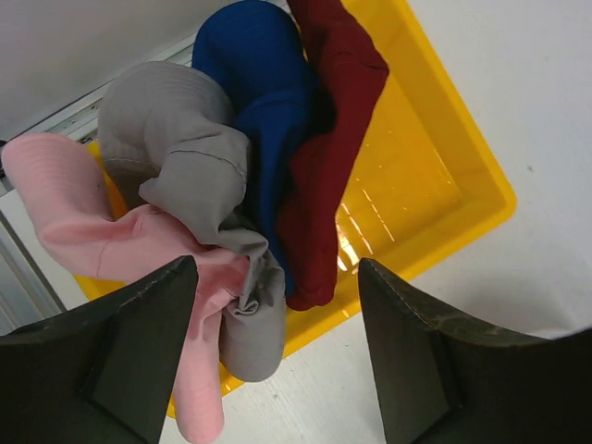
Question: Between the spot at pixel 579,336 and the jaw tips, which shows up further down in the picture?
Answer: In the picture, the spot at pixel 579,336 appears further down.

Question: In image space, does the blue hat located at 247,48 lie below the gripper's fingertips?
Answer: No.

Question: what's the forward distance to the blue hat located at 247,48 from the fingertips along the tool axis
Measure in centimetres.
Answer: 18.7 cm.

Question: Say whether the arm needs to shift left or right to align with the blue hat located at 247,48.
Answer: I'd say left.

